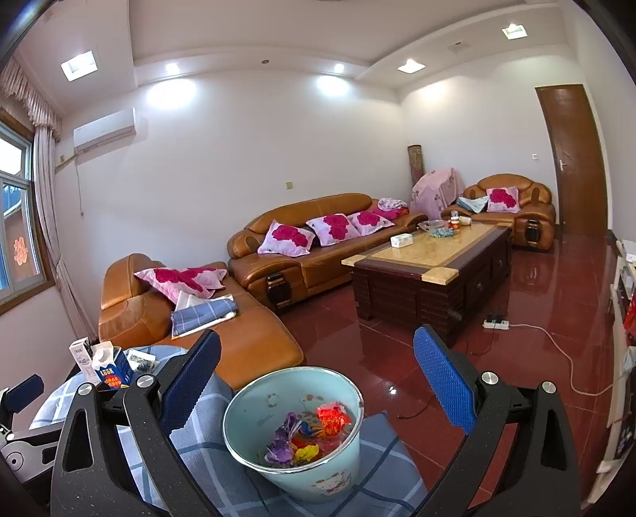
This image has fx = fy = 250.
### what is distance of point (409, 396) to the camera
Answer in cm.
Maybe 93 cm.

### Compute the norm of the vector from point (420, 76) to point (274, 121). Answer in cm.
They're about 294 cm apart.

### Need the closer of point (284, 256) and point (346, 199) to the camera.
It's point (284, 256).

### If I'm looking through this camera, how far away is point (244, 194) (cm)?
That's 273 cm.

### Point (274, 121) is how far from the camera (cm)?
Approximately 283 cm.

